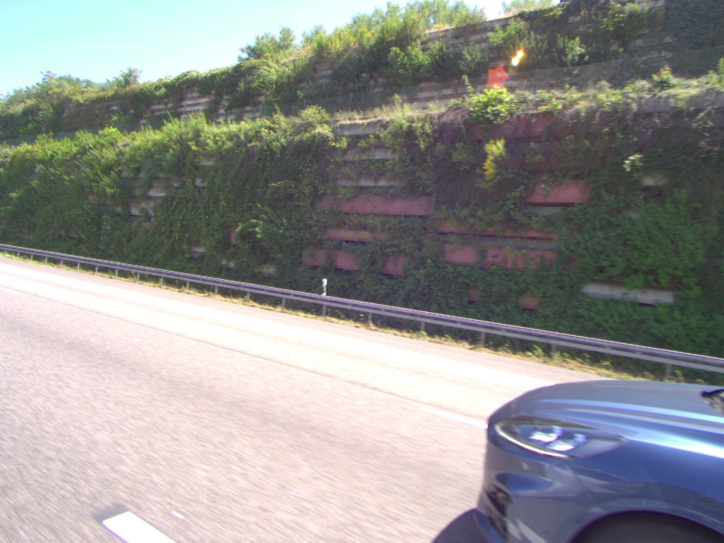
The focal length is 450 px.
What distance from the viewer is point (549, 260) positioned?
49.4ft

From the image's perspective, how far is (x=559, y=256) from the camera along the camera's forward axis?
14658 mm

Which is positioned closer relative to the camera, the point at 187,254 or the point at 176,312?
the point at 176,312

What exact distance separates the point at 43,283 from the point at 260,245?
9.00 meters

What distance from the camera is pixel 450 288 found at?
54.2ft

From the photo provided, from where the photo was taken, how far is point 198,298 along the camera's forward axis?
18235mm

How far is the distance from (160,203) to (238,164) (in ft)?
22.3

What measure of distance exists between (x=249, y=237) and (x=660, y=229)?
17.4m

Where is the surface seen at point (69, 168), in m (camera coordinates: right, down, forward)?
(-22.54, -7.64, 35.72)

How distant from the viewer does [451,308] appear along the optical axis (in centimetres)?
1625

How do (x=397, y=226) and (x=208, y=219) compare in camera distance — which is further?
(x=208, y=219)

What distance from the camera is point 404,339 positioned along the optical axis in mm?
12954

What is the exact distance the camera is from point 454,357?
1059 cm

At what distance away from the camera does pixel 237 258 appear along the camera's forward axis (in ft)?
75.4

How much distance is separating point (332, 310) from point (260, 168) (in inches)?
383

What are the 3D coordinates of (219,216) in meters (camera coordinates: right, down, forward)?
(-7.61, -2.82, 24.34)

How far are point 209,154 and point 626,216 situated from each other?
855 inches

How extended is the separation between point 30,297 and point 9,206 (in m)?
35.6

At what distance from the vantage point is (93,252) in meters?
30.6

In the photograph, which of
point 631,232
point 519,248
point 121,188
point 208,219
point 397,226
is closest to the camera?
point 631,232

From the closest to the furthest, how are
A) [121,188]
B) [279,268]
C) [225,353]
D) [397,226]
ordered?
[225,353]
[397,226]
[279,268]
[121,188]

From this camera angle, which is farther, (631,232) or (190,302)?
(190,302)

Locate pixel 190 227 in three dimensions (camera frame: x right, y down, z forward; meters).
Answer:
(-9.64, -2.34, 25.69)
